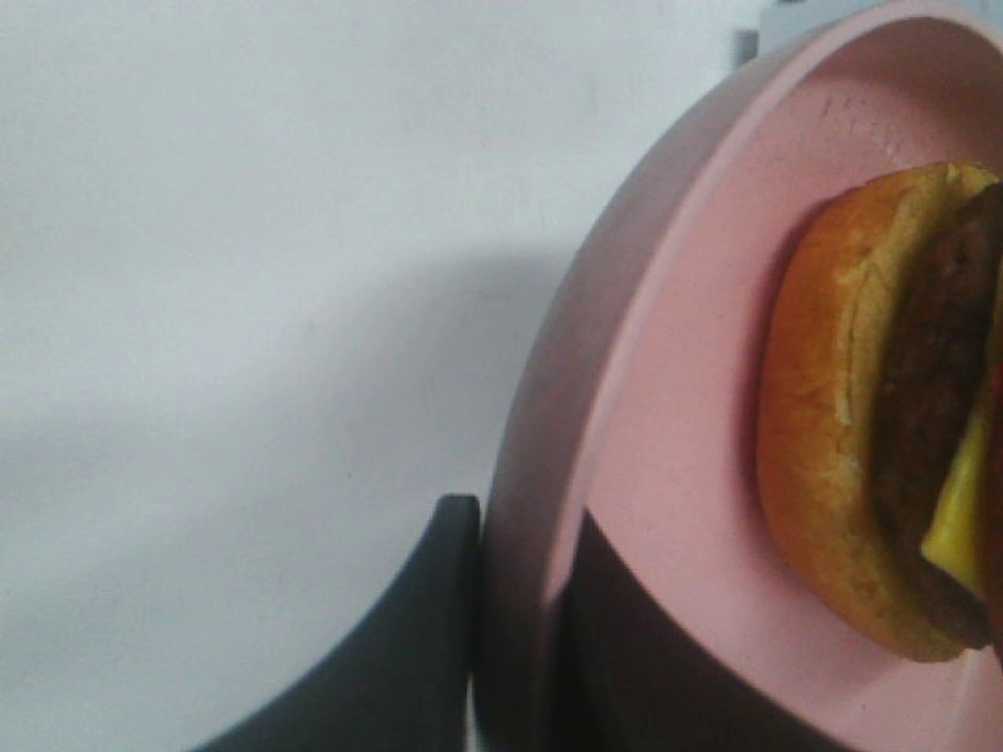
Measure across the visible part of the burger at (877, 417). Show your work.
Physical span ≈ 8.5 cm
Endpoints: (868, 636), (889, 176)
Span in the image = √((889 − 868)² + (636 − 176)²) = 460 px
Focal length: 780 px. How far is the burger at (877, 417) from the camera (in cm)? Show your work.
Depth = focal length × physical span / span in the image = 780 × 8.5 / 460 = 14.4 cm
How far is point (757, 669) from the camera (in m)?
0.158
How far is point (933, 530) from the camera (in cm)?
12.3
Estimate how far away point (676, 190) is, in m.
0.097
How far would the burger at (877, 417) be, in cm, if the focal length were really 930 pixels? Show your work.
Depth = focal length × physical span / span in the image = 930 × 8.5 / 460 = 17.2 cm
